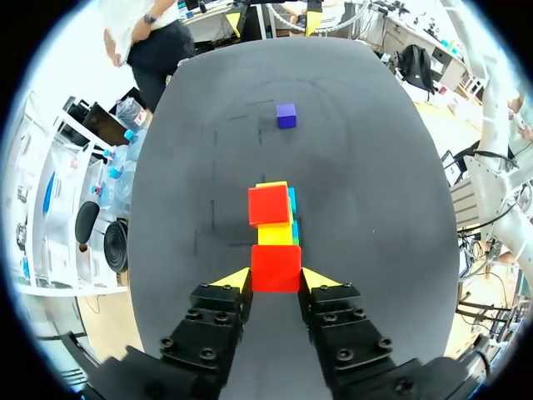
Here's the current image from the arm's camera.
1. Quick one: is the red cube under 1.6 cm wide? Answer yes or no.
No.
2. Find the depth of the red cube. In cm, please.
Roughly 10.5 cm.
